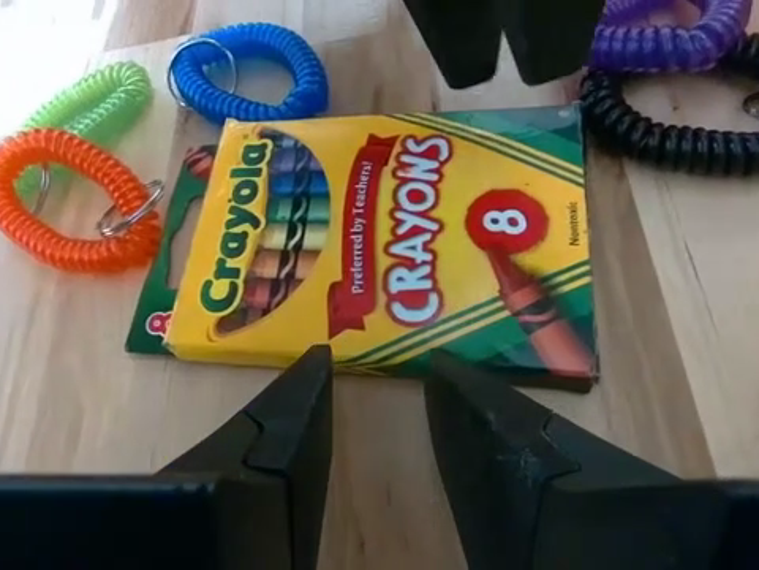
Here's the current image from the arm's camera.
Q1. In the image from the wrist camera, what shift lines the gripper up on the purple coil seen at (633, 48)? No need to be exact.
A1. right 6cm; up 7cm

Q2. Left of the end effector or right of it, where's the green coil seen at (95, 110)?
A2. left

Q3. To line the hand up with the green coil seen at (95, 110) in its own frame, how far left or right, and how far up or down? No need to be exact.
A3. left 9cm; up 5cm

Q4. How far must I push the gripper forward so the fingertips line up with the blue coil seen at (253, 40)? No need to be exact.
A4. about 10cm

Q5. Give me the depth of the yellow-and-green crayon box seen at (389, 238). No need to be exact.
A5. about 12cm

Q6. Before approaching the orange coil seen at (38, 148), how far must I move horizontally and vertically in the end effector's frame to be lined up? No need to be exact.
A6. left 10cm; up 4cm

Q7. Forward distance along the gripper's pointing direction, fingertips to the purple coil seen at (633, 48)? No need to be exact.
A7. about 4cm

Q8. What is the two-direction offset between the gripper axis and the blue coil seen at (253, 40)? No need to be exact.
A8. left 4cm; up 8cm

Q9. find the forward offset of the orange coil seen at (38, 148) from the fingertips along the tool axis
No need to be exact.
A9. about 7cm

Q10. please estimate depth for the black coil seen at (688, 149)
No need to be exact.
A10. about 12cm

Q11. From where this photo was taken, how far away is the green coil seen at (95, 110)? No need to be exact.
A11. about 18cm

